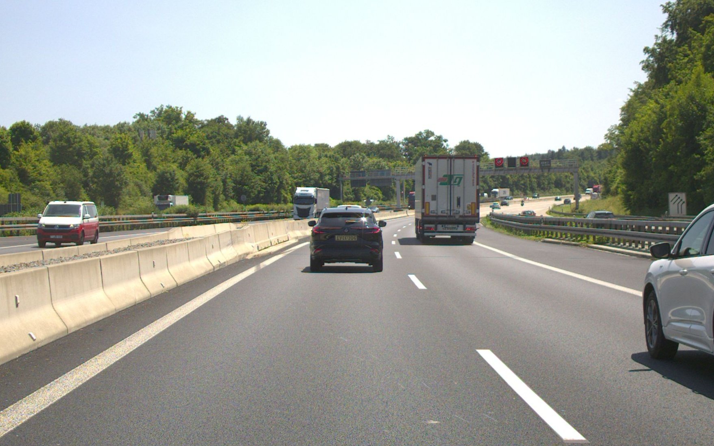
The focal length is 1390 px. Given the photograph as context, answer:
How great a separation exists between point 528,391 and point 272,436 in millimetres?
3190

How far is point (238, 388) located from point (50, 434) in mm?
2770

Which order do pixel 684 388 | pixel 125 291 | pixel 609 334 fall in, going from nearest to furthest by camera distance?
pixel 684 388 → pixel 609 334 → pixel 125 291

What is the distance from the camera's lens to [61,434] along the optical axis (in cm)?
935

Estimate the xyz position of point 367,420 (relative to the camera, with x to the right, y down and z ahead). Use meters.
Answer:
(0.07, 1.43, 10.16)

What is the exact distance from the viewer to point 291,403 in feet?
36.0

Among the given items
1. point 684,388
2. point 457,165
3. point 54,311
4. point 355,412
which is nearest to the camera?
point 355,412

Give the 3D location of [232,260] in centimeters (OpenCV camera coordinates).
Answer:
(-318, 94, 3559)

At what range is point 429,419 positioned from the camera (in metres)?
10.3

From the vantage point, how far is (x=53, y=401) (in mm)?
11061

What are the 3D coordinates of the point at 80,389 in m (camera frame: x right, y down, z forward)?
(-2.35, 1.40, 11.81)

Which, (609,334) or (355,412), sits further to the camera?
(609,334)

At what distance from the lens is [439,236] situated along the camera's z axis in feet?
209

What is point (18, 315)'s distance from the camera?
14.6 metres

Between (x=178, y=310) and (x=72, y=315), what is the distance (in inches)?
159

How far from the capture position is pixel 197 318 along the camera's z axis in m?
19.1

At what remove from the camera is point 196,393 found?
38.6 ft

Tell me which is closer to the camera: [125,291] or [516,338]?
[516,338]

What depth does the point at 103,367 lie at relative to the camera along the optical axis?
13490mm

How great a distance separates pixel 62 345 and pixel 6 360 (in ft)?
6.72

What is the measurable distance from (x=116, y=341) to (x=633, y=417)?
7361 millimetres

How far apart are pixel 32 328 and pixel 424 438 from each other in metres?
6.60

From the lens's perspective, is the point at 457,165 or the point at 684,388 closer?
the point at 684,388
